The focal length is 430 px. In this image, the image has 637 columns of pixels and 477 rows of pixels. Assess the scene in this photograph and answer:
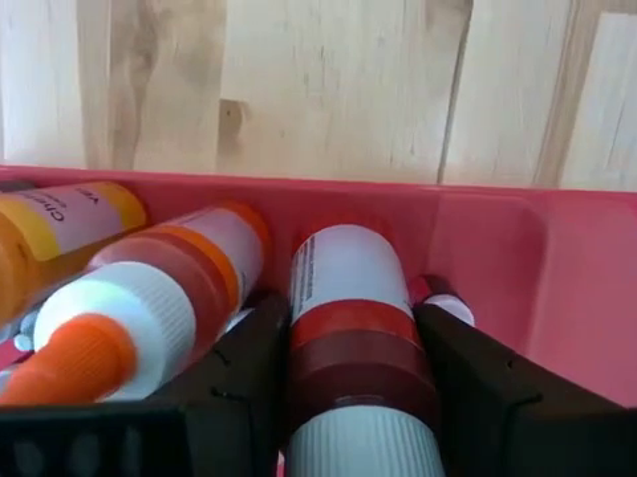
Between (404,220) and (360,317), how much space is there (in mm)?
87

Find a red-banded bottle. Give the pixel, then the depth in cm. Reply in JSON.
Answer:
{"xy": [351, 337], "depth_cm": 8.3}

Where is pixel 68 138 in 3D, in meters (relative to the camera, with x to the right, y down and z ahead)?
(-0.101, -0.041, 0.172)

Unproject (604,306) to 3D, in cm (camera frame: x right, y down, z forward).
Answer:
(11.3, 2.7, 16.9)

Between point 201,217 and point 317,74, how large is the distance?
0.070 metres

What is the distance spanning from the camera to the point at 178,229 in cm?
11.4

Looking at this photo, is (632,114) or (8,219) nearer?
(8,219)

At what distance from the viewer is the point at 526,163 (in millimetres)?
161

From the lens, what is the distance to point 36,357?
2.78 inches

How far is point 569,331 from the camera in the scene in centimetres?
17.2

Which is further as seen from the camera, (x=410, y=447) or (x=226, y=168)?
(x=226, y=168)

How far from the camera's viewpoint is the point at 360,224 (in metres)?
0.130

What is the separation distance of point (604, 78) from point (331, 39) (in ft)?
0.324

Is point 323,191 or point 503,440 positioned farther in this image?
point 323,191

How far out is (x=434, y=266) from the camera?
17.0 centimetres

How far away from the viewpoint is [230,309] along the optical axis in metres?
0.115

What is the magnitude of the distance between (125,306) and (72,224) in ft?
0.192

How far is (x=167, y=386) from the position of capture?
62 mm
